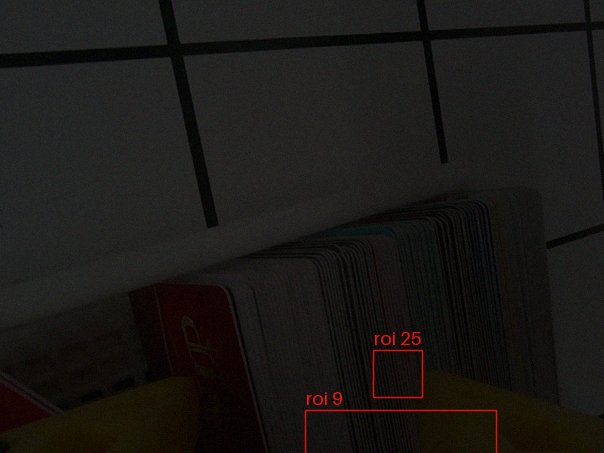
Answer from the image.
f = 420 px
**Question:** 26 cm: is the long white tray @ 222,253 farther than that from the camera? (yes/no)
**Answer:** no

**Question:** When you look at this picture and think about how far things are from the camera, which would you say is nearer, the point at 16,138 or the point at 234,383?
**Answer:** the point at 234,383

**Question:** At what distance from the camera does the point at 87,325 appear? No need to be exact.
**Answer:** ~12 cm

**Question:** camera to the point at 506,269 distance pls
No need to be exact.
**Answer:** ~12 cm

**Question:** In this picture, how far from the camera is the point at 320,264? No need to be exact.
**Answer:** ~10 cm

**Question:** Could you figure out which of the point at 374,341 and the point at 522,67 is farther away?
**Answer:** the point at 522,67

